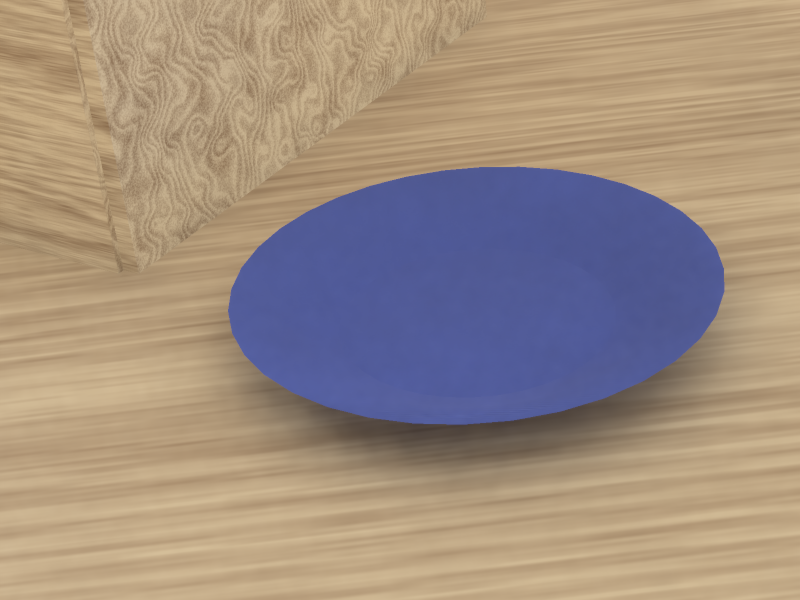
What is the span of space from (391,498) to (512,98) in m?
0.333

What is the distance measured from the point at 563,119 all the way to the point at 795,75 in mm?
126

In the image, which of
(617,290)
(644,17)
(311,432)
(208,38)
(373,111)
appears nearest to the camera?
(311,432)

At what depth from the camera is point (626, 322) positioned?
0.643 metres

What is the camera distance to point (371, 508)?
1.859 feet

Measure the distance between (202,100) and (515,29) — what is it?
0.254m

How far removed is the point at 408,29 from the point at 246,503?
0.376 metres

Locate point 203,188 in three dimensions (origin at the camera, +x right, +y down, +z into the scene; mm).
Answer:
(-91, -52, 751)

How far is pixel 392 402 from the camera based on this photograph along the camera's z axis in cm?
60.0

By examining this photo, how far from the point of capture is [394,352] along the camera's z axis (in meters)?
0.643

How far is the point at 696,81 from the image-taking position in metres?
0.844

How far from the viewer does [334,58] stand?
82.1cm

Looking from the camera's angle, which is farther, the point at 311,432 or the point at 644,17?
the point at 644,17

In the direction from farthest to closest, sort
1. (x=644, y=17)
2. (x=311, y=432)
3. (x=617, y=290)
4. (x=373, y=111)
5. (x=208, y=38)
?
(x=644, y=17)
(x=373, y=111)
(x=208, y=38)
(x=617, y=290)
(x=311, y=432)

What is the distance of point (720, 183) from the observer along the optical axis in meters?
0.747

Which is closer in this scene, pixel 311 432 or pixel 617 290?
pixel 311 432

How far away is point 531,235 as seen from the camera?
0.707m

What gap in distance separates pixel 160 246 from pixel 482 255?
147 millimetres

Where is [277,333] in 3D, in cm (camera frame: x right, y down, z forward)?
(-4.8, 1.3, 64.2)

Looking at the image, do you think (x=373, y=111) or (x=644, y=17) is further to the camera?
(x=644, y=17)

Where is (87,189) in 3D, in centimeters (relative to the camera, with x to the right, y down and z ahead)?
(-13.7, -4.8, 70.9)

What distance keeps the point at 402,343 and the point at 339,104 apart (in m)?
0.223

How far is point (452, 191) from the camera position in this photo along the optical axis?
28.59 inches
